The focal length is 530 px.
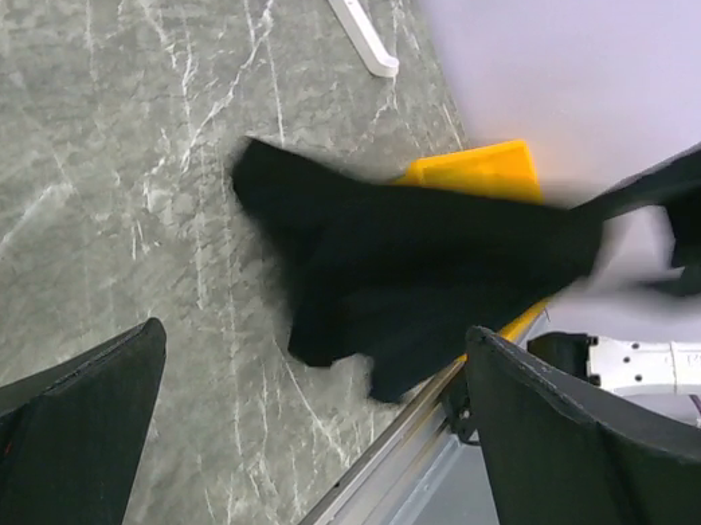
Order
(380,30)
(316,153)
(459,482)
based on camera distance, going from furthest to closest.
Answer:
(380,30) → (459,482) → (316,153)

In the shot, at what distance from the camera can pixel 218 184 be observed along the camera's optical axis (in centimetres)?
43.9

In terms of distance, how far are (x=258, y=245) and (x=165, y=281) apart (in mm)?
99

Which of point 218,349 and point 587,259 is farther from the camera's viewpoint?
point 218,349

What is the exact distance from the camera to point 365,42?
0.64 metres

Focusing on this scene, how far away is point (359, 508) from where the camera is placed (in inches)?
19.08

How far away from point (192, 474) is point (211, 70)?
1.095ft

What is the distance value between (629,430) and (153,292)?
1.143 feet

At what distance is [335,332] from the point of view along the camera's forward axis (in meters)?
0.44

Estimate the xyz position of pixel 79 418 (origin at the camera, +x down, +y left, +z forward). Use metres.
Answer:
(0.030, 0.052, 0.099)

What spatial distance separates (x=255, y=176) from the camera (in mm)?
454

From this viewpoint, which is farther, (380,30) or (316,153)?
(380,30)

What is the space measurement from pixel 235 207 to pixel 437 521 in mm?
402

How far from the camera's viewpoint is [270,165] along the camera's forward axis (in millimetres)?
456

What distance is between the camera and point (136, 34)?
0.41 metres

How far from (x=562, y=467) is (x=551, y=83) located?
83.3 centimetres

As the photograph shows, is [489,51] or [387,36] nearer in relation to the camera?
[387,36]

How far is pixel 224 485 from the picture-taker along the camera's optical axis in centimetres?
38.4

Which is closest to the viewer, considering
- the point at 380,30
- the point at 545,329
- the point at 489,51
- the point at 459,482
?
the point at 459,482

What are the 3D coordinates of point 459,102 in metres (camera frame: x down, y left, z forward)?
(-0.269, -0.184, 0.897)

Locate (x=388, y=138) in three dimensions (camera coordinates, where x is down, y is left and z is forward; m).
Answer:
(-0.154, -0.047, 0.662)

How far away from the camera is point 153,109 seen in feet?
1.33

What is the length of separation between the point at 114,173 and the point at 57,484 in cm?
31.9
